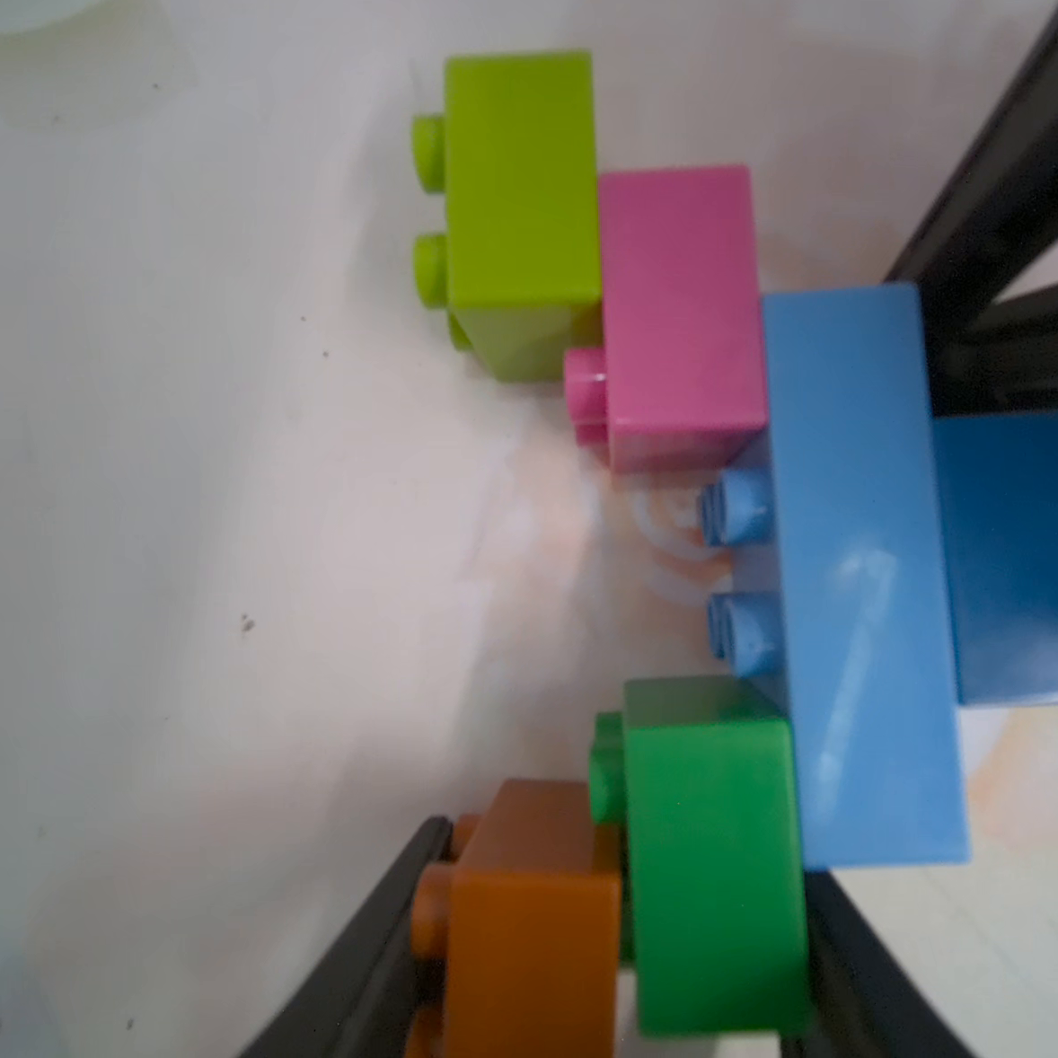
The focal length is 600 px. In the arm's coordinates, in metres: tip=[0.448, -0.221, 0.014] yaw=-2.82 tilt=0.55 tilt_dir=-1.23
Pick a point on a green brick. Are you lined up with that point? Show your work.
Green brick: at (711, 795)
Where the gripper would land: (613, 852)
Offset right in the picture ≈ 0.013 m
Offset up in the picture ≈ 0.016 m
Picture right, in the arm's axes = (cos(yaw), sin(yaw)) = (cos(-2.82), sin(-2.82)) = (-0.949, -0.316)
Picture up, in the arm's axes = (-sin(yaw), cos(yaw)) = (0.316, -0.949)
Move = offset right × picture right + offset up × picture up = 0.013 × (-0.949, -0.316) + 0.016 × (0.316, -0.949) = (-0.007, -0.019) m
New position = tip + move = (0.448, -0.221) + (-0.007, -0.019) = (0.441, -0.240) m
Distance to move = √((-0.007)² + (-0.019)²) = 0.02025 m
Lined up (within 0.02 m)? 0.02025 ≥ 0.02, so no
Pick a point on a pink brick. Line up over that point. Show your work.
Pink brick: at (681, 406)
Where the gripper would land: (613, 852)
Offset right in the picture ≈ 0.010 m
Offset up in the picture ≈ 0.062 m
Picture right, in the arm's axes = (cos(yaw), sin(yaw)) = (cos(-2.82), sin(-2.82)) = (-0.949, -0.316)
Picture up, in the arm's axes = (-sin(yaw), cos(yaw)) = (0.316, -0.949)
Move = offset right × picture right + offset up × picture up = 0.010 × (-0.949, -0.316) + 0.062 × (0.316, -0.949) = (0.010, -0.062) m
New position = tip + move = (0.448, -0.221) + (0.010, -0.062) = (0.458, -0.283) m
Distance to move = √(0.010² + (-0.062)²) = 0.063 m
Lined up to begin with (within 0.02 m)? 0.063 ≥ 0.02, so no
